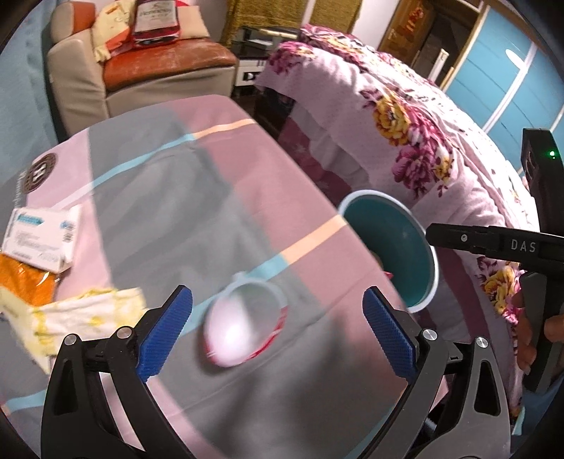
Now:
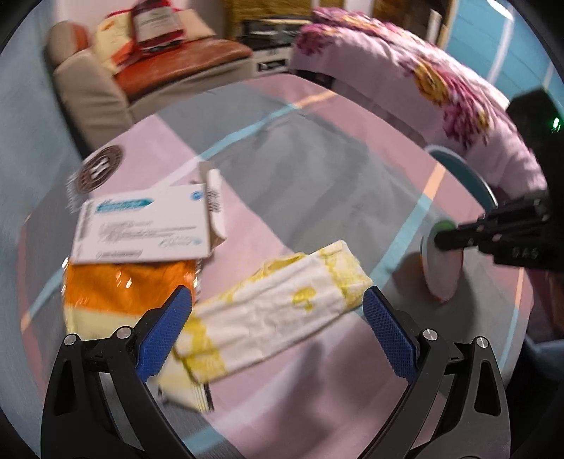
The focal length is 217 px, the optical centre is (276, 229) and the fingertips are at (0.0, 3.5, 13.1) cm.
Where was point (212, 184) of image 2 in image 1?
[70, 218]
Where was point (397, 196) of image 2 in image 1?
[235, 255]
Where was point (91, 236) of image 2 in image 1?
[12, 236]
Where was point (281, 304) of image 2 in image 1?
[83, 322]
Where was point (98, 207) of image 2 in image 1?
[18, 216]
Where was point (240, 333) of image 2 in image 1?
[62, 330]
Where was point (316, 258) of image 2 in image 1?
[109, 298]
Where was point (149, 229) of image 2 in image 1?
[37, 242]
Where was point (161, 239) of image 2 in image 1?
[40, 252]
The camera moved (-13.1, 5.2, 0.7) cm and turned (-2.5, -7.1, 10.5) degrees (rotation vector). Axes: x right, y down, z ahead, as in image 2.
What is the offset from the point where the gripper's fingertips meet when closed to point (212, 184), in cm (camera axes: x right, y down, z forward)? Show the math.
Match in image 1: (70, 218)
Lens distortion: too large to triangulate
Depth ≈ 15.7 cm
Right of the camera ≈ -4.8 cm
Down from the camera ≈ -3.4 cm
From the fingertips = (right, down, depth) - fingertips = (-4.8, -3.4, 15.7) - (0.0, 3.5, 13.1) = (-4.8, -6.9, 2.6) cm
Between the fingers? no
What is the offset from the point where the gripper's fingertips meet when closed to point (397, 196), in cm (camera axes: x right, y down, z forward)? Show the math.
Match in image 1: (235, 255)
Lens distortion: too large to triangulate
Depth ≈ 19.4 cm
Right of the camera ≈ 12.4 cm
Down from the camera ≈ -3.4 cm
From the fingertips = (right, down, depth) - fingertips = (12.4, -3.4, 19.4) - (0.0, 3.5, 13.1) = (12.4, -6.9, 6.3) cm
Between the fingers? no
